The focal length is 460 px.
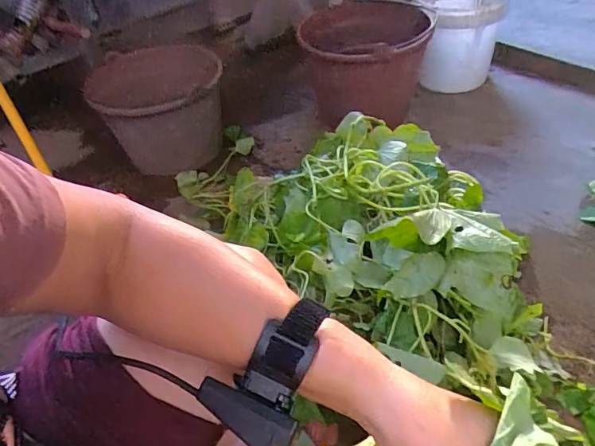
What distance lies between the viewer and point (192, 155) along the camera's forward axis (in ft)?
3.749

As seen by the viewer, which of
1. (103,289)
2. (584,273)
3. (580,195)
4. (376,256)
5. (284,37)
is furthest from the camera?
(284,37)

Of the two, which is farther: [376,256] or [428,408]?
[376,256]

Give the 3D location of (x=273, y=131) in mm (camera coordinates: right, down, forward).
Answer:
(-67, -250, 1263)

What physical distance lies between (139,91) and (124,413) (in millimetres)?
1001

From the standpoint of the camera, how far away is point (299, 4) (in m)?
1.442

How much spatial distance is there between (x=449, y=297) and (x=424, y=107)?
0.746 meters

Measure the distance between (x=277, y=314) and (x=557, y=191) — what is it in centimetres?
95.8

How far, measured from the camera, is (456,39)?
1.258 metres

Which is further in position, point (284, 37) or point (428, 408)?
point (284, 37)

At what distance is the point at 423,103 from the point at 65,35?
0.960m

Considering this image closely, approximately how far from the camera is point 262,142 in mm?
1227

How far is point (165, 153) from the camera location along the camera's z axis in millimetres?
1124

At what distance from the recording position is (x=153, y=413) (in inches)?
14.46

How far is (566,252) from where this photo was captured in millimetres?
906

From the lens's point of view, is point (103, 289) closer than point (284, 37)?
Yes

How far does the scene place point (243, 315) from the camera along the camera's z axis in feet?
0.969

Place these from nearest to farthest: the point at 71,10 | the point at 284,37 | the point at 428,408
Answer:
the point at 428,408
the point at 71,10
the point at 284,37

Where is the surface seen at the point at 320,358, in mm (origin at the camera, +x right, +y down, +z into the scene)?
(14, 84, 284)

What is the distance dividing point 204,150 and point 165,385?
88.5 cm

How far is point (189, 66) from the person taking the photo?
1.196m

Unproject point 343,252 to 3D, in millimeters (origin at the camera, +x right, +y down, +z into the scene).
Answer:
(66, 43, 659)

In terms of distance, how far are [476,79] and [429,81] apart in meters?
0.143
